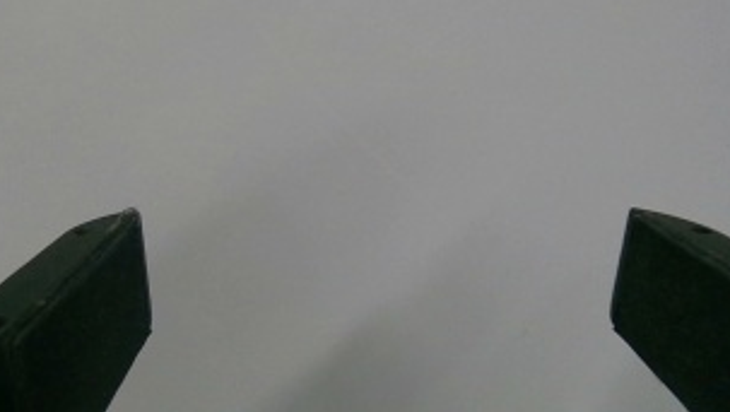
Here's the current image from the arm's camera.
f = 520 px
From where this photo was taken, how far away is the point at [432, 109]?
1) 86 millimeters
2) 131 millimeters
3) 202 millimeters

3

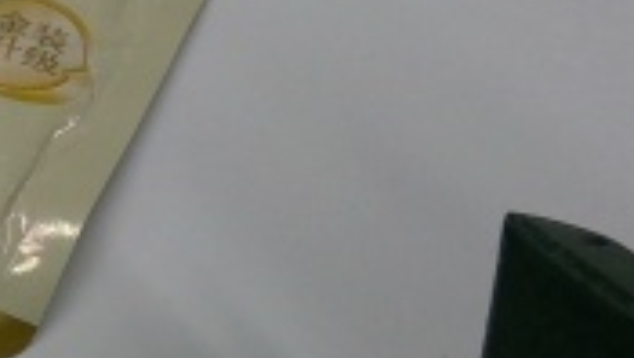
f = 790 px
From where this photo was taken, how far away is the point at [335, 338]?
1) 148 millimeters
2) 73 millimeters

1

